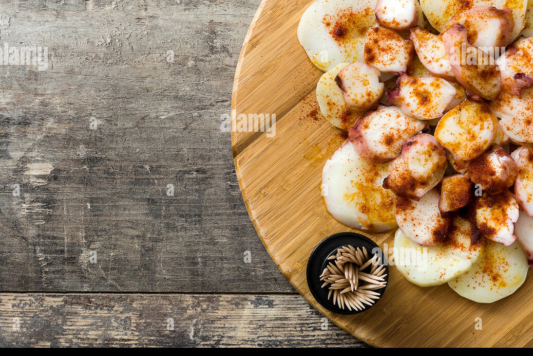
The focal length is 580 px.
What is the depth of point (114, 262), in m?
0.49
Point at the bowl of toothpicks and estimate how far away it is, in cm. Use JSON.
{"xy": [347, 273], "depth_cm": 38.4}
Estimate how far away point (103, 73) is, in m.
0.49
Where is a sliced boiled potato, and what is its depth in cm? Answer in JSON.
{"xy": [345, 17], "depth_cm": 40.8}
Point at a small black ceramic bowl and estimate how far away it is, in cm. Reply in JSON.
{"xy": [323, 260], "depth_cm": 39.6}
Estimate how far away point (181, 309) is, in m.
0.48
